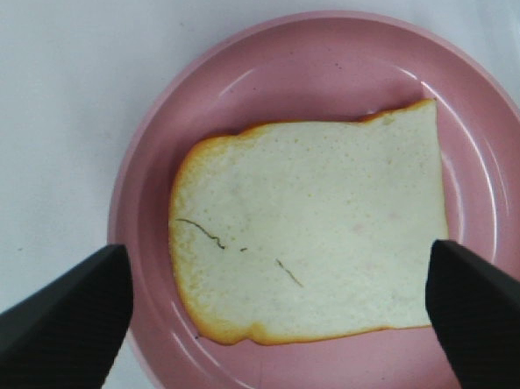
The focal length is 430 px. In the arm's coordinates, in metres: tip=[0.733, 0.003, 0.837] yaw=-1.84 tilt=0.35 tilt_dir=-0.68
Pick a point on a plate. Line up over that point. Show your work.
Plate: pixel (330, 65)
Where the gripper would land: (251, 224)
Gap right in the picture ≈ 0.041 m
Gap up in the picture ≈ 0.074 m
Picture right, in the arm's axes = (cos(yaw), sin(yaw)) = (cos(-1.84), sin(-1.84)) = (-0.266, -0.964)
Picture up, in the arm's axes = (-sin(yaw), cos(yaw)) = (0.964, -0.266)
Move = gap right · picture right + gap up · picture up = 0.041 · (-0.266, -0.964) + 0.074 · (0.964, -0.266) = (0.060, -0.059) m
Goal = tip + move = (0.733, 0.003) + (0.060, -0.059) = (0.793, -0.056) m
Length of the move = √(0.060² + (-0.059)²) = 0.084 m
Already lined up (within 0.02 m)? 0.084 ≥ 0.02, so no
